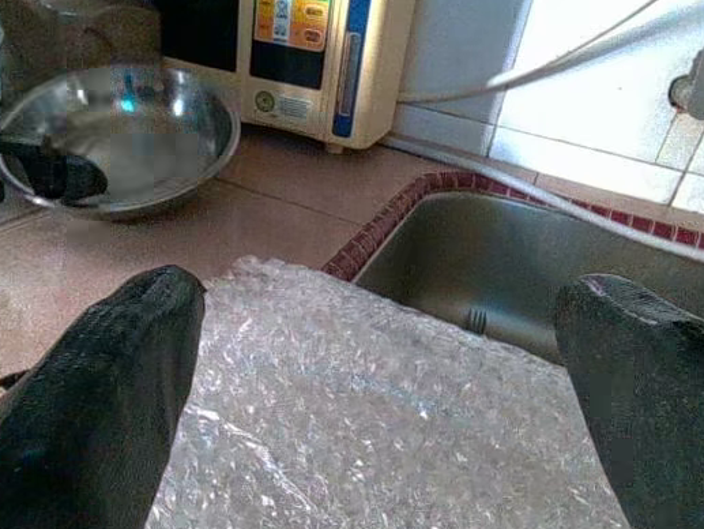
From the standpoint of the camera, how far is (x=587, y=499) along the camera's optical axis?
0.183m

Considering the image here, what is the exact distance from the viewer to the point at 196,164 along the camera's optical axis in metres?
0.393

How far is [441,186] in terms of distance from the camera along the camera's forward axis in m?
0.537

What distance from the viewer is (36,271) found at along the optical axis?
0.957ft

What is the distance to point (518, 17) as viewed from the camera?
55.3 centimetres

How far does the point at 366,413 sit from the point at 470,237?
38.7 centimetres

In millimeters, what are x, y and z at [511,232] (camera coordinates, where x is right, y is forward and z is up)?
(158, 552, 32)

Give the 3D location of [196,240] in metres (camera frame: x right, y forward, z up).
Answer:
(-0.100, 0.349, 0.016)

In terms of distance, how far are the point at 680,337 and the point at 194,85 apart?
15.75 inches

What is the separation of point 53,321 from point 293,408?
140mm

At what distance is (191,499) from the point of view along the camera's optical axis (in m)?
0.165

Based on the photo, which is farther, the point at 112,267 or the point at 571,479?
the point at 112,267

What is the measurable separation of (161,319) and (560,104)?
1.894 ft

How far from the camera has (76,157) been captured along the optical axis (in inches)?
11.86

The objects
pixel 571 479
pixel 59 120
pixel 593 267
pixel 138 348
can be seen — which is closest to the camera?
pixel 138 348

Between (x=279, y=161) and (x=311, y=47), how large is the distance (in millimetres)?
102

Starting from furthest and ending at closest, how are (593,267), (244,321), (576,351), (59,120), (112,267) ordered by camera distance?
(593,267), (59,120), (112,267), (244,321), (576,351)

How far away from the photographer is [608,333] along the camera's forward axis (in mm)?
87

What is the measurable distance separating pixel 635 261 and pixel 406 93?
294 millimetres

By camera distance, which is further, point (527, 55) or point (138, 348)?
point (527, 55)

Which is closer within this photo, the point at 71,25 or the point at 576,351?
the point at 576,351

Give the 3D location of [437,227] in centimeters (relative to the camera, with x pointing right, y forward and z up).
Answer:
(8.4, 54.6, 3.7)

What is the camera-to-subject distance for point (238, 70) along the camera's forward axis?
19.47 inches
